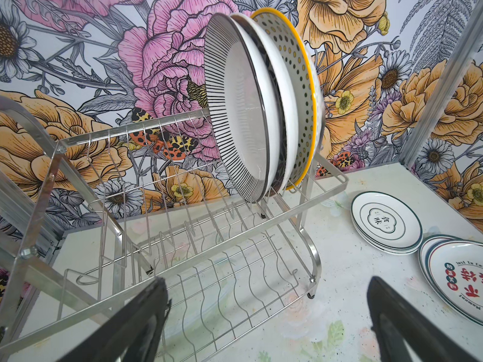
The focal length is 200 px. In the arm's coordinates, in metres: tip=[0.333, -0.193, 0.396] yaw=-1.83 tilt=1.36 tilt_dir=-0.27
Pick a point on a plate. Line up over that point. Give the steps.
Plate: pixel (270, 19)
Spot straight below the gripper: below the image
Error right in the image ≈ 0.005 m
Error up in the image ≈ 0.212 m
Image right, in the arm's axes = (cos(yaw), sin(yaw)) = (cos(-1.83), sin(-1.83)) = (-0.256, -0.967)
Image up, in the arm's axes = (-sin(yaw), cos(yaw)) = (0.967, -0.256)
Move = error right × image right + error up × image up = 0.005 × (-0.256, -0.967) + 0.212 × (0.967, -0.256) = (0.204, -0.059) m
Goal = tip + move = (0.333, -0.193) + (0.204, -0.059) = (0.537, -0.252) m
Distance to move = √(0.204² + (-0.059)²) = 0.212 m
Lined up to begin with (within 0.02 m)? 0.212 ≥ 0.02, so no
